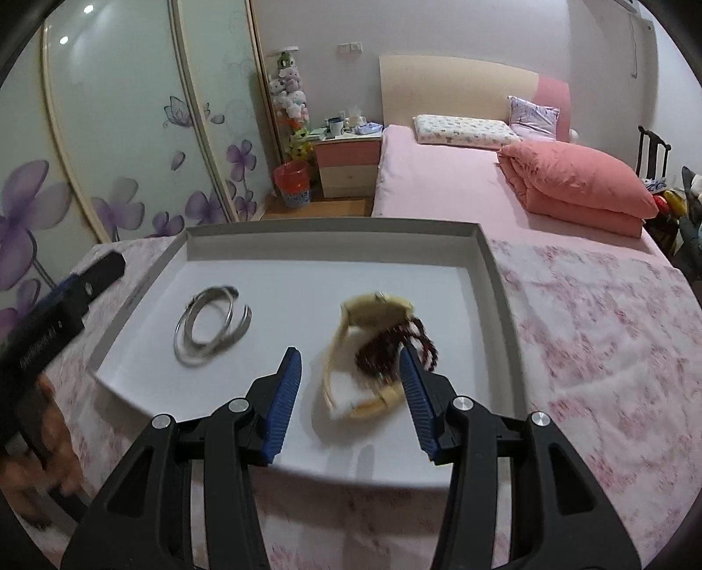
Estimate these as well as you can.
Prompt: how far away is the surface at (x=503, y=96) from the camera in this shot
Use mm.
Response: 1324 millimetres.

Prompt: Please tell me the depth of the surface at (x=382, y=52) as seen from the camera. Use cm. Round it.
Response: 134 centimetres.

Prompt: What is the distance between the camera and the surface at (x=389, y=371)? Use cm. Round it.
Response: 15 centimetres.

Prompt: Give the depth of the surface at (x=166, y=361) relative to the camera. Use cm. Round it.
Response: 19 centimetres.

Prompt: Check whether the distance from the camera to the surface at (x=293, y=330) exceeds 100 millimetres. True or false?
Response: True.

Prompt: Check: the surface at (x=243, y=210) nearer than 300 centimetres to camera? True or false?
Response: True.

